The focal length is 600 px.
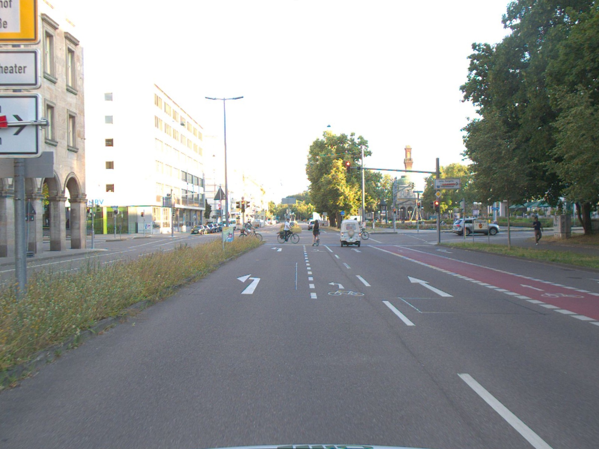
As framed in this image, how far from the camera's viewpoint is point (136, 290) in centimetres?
1012

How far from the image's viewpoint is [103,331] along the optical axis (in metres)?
8.41

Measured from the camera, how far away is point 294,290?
45.9 ft

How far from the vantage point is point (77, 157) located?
1661 inches

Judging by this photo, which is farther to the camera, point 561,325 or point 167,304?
point 167,304

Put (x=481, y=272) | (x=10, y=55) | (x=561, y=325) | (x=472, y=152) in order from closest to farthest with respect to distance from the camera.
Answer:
(x=10, y=55) → (x=561, y=325) → (x=481, y=272) → (x=472, y=152)

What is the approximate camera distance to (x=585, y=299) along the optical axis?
1258 centimetres

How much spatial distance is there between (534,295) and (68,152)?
3478 centimetres

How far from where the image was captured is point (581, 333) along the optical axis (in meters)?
8.78

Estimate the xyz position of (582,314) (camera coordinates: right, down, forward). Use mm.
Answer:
(4896, 1494, 10528)

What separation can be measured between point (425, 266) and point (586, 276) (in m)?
5.43

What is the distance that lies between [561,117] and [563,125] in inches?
75.1

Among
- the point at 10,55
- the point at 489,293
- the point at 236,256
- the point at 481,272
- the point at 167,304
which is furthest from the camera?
the point at 236,256

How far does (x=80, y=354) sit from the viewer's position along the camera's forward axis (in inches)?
279

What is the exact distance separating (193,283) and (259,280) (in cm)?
183

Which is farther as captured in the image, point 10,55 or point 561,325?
point 561,325

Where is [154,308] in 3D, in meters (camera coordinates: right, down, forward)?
(-2.61, 1.44, 10.83)

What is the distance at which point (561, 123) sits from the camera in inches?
946

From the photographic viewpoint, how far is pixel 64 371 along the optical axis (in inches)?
247

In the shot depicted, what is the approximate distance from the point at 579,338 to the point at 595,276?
10.8m

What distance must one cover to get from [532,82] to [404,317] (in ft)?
80.1

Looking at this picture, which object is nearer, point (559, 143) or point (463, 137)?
point (559, 143)

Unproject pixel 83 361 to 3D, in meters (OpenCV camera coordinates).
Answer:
(-2.69, 1.63, 7.50)
